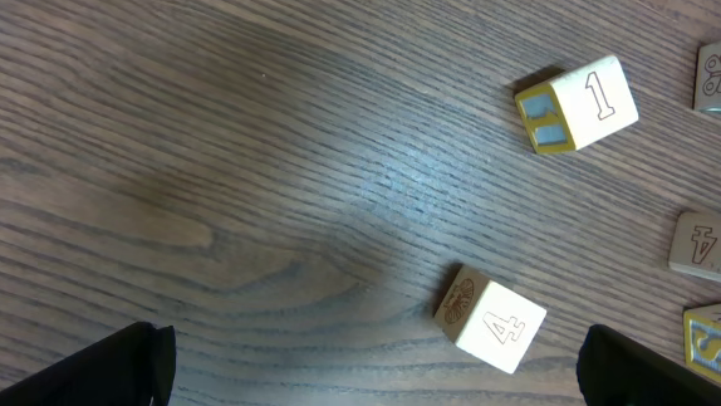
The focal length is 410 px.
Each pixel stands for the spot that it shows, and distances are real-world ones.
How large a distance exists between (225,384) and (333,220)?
87 millimetres

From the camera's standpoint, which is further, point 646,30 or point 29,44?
point 646,30

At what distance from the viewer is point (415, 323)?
0.190 metres

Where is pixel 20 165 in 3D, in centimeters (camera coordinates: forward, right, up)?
(16.2, -13.7, 1.5)

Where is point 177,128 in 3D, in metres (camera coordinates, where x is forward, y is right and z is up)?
(0.170, -0.076, 0.031)

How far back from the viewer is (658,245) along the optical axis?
20.5 centimetres

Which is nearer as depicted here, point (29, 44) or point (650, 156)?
point (29, 44)

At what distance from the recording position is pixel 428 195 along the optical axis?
0.613ft

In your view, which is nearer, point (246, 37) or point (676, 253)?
point (246, 37)

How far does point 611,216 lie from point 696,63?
87mm

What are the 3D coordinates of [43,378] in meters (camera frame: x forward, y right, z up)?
(0.070, -0.055, -0.030)

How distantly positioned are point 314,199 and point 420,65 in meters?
0.076

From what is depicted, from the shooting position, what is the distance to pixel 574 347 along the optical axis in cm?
20.2

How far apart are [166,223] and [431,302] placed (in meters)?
0.122

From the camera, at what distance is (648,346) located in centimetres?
20.8

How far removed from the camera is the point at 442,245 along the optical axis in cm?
18.9

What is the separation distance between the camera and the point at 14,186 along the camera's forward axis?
0.163 m

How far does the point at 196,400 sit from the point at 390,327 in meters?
0.091

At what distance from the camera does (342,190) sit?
0.594 ft

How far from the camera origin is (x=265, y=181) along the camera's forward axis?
6.94 inches

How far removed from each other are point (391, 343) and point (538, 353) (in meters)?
0.075
